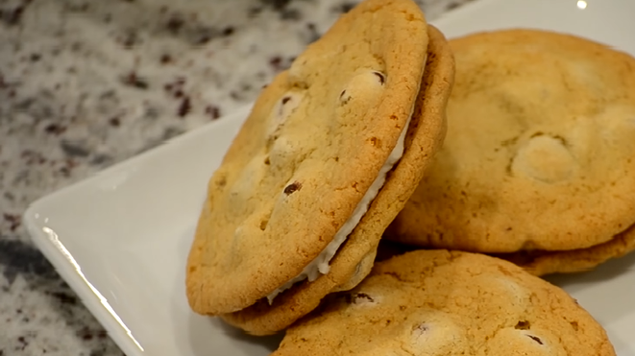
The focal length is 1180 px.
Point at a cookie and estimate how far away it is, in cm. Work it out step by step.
Location: (378, 210)
Opposite edges: (266, 334), (453, 63)
Size in the image = √((453 − 266)² + (334 − 63)²) = 329 px
Real size ≈ 7.2 cm
Depth = focal length × real size ÷ size in the image = 1180 × 7.2 ÷ 329 = 25.8 cm
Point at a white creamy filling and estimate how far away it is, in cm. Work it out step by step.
Location: (351, 224)
Opposite edges: (270, 302), (412, 110)
Size in the image = √((412 − 270)² + (302 − 110)²) = 239 px
Real size ≈ 5.2 cm
Depth = focal length × real size ÷ size in the image = 1180 × 5.2 ÷ 239 = 25.7 cm
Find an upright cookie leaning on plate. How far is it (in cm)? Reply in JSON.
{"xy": [546, 153], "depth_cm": 29.0}
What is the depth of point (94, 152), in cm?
36.0
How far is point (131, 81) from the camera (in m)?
0.382
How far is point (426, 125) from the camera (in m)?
0.258
